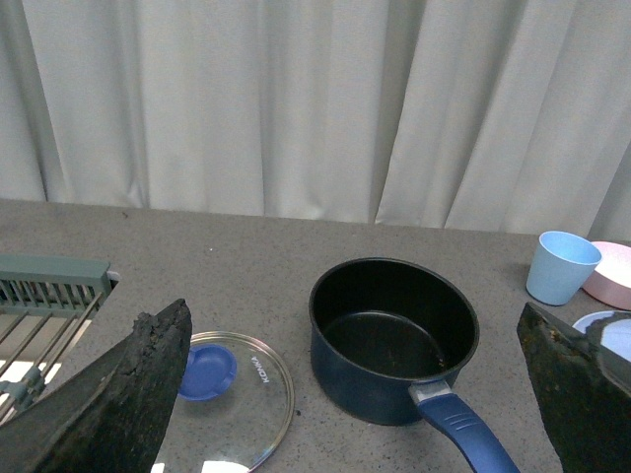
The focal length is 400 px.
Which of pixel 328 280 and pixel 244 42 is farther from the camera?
pixel 244 42

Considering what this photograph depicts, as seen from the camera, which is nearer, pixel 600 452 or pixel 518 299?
pixel 600 452

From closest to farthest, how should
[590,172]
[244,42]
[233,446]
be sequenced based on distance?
[233,446]
[244,42]
[590,172]

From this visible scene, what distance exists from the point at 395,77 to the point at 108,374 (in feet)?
1.960

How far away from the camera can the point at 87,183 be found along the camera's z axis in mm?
690

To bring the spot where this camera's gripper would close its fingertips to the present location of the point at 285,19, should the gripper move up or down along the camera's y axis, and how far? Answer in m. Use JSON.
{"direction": "up", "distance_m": 0.328}

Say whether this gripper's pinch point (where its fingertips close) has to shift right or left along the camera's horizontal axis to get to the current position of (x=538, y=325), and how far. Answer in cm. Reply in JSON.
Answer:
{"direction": "right", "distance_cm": 4.2}

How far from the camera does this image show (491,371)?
44.9 centimetres

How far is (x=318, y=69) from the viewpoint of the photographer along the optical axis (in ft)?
1.872

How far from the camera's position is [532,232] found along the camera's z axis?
28.00 inches

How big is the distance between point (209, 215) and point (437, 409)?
523 mm

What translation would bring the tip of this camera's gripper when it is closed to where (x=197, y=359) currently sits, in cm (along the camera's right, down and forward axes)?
(-12.4, 9.4, 27.7)

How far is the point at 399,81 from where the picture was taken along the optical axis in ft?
1.916

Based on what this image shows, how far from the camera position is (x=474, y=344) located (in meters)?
0.369

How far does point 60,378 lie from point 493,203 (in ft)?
2.194

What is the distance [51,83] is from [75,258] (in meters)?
0.262

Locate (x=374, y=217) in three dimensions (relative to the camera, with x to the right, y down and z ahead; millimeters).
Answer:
(106, -46, 707)

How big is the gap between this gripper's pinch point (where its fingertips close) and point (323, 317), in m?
0.363

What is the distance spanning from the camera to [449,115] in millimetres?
604

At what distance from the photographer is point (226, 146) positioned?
63.3 centimetres

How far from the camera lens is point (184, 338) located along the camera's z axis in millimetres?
94

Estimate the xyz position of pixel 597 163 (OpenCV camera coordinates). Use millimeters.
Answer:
(458, -129, 631)

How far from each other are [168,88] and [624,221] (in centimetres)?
81.0

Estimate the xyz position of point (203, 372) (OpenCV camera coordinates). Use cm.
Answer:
(-10.5, 12.2, 36.8)

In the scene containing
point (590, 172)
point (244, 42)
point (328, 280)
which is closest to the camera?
point (328, 280)

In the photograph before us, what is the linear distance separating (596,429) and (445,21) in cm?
56.3

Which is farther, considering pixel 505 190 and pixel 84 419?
pixel 505 190
